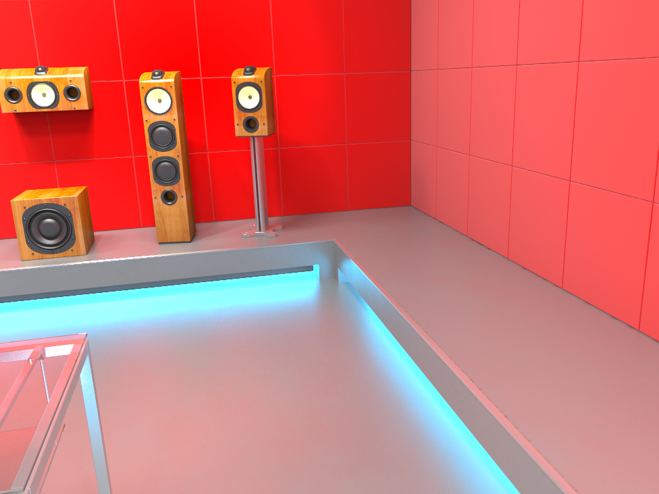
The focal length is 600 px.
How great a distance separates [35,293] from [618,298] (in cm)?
316

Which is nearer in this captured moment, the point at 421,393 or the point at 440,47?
the point at 421,393

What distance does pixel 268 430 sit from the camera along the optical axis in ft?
7.12

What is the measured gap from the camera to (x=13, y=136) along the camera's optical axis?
3.89m

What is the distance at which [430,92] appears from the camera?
404cm

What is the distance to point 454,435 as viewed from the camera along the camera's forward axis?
6.87 ft

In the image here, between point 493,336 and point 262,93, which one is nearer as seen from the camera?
point 493,336

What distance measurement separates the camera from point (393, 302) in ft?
8.72

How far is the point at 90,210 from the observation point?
3845mm

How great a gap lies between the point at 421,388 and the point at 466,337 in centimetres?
30

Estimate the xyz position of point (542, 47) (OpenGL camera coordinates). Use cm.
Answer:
(97, 91, -272)

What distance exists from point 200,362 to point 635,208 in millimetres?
1914

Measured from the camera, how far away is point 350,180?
14.7 feet

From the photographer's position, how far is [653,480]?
1.45 metres

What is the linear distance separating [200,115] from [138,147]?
18.7 inches

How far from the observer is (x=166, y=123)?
3.57 m

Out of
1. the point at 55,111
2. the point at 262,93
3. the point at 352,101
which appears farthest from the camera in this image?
the point at 352,101

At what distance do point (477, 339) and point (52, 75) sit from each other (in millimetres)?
2986

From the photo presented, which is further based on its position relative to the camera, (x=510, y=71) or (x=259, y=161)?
(x=259, y=161)

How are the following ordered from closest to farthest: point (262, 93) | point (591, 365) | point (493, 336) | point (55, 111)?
point (591, 365) < point (493, 336) < point (262, 93) < point (55, 111)

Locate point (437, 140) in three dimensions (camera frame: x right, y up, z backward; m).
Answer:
(0.72, 0.71, -3.99)

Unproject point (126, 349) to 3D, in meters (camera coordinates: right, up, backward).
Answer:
(-0.97, -0.49, -2.88)

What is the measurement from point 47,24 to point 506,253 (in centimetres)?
313
